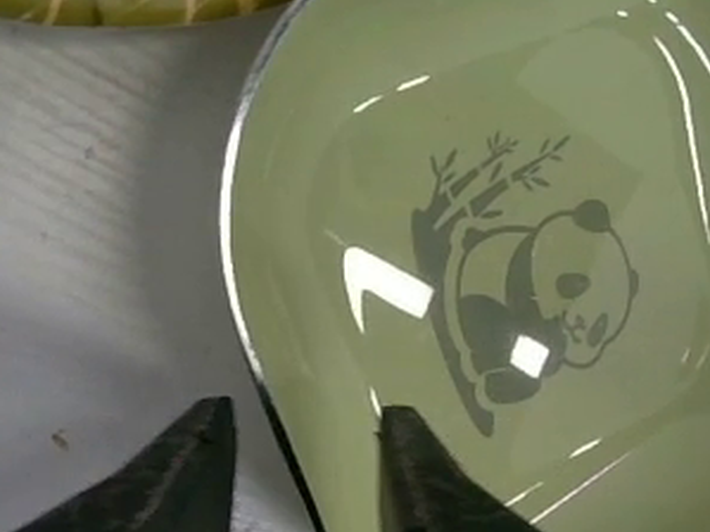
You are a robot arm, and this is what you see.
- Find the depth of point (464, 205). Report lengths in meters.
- approx. 0.186 meters
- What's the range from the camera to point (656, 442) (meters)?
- approx. 0.209 meters
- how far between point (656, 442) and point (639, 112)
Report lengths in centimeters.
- approx. 7.3 centimeters
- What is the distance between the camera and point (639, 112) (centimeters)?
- approx. 20.2 centimeters
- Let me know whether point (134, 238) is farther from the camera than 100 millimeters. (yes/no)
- yes
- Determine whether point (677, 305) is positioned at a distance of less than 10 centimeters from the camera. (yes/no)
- no
